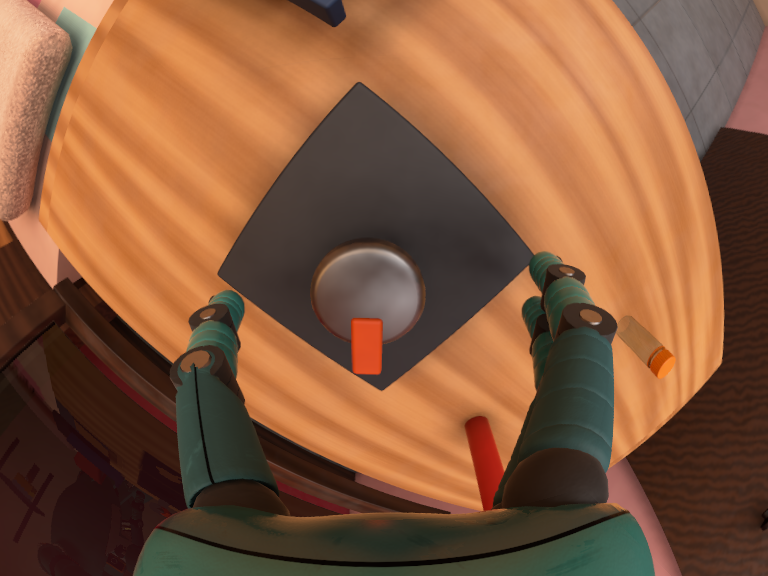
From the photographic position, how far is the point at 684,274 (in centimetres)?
20.0

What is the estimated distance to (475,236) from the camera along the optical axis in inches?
6.08

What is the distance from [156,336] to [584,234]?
39.3 cm

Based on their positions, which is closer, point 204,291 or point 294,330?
point 294,330

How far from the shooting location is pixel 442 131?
0.16 m

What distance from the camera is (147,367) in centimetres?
27.4

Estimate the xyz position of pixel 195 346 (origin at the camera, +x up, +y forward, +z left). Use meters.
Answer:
(-0.020, 0.084, 0.064)

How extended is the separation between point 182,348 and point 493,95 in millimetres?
330

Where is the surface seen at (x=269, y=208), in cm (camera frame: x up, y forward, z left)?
(4.3, 14.7, 6.2)

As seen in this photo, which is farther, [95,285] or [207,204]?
[95,285]

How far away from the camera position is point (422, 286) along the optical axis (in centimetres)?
12.2

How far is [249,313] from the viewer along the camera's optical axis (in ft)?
0.71

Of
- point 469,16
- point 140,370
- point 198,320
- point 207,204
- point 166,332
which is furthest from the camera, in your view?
point 140,370

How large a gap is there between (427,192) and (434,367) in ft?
0.49

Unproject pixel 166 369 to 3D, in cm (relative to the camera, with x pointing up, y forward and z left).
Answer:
(-40.6, 115.3, 108.4)

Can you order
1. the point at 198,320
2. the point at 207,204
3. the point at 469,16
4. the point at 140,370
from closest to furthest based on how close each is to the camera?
the point at 198,320, the point at 469,16, the point at 207,204, the point at 140,370

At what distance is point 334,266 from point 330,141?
0.07 m

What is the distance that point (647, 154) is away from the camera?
0.15m

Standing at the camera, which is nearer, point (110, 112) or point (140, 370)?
point (110, 112)

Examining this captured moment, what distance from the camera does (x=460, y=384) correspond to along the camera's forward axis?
0.25 metres

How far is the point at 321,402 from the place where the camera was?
0.26 metres

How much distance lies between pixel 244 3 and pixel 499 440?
466 mm

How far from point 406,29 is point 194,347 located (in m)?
0.20
